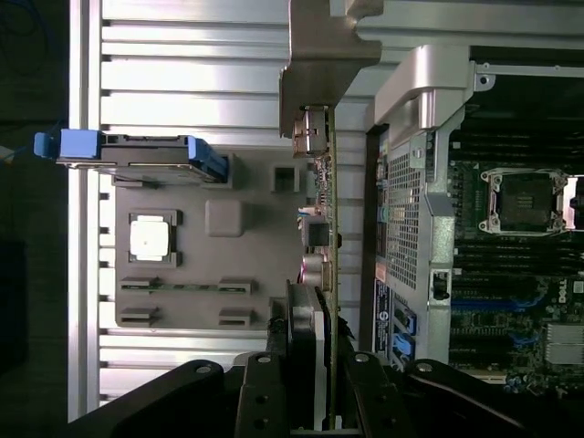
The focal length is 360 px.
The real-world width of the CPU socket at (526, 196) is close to three inches.
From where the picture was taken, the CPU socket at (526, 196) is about sixteen inches away.
